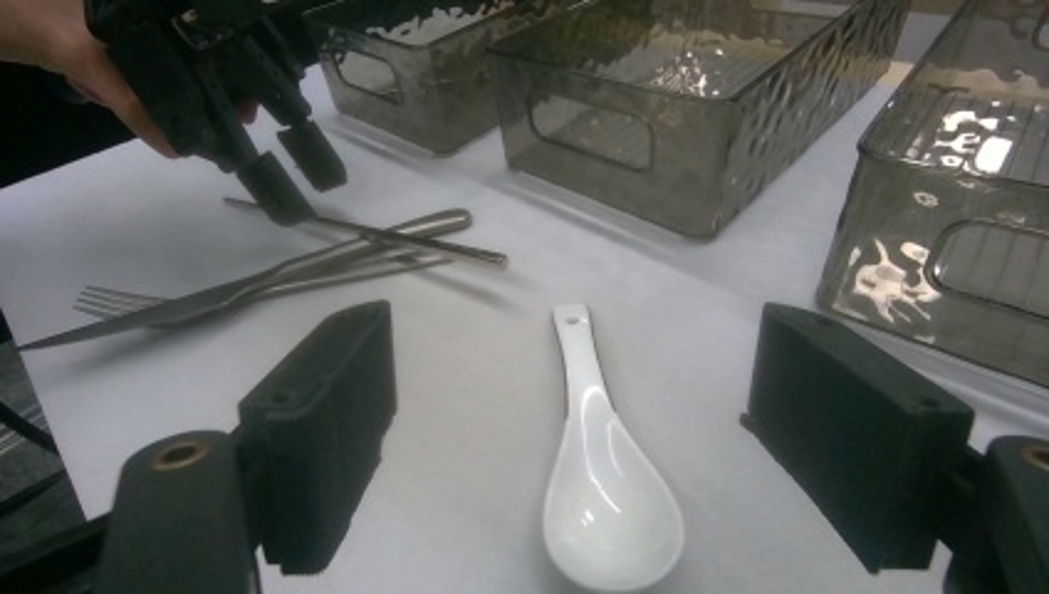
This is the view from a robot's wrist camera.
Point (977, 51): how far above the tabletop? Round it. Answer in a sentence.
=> It's 1 inch up.
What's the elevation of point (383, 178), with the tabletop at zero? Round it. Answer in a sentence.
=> Its height is 0 inches.
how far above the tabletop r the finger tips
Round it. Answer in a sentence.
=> I'd estimate 4 inches.
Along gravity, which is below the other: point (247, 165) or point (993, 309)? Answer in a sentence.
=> Point (993, 309) is lower.
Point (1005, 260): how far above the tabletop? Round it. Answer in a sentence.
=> It's 2 inches up.
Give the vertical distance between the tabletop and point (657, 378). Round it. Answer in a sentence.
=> It's 0 inches up.
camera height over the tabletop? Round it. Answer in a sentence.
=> The camera is at 7 inches.
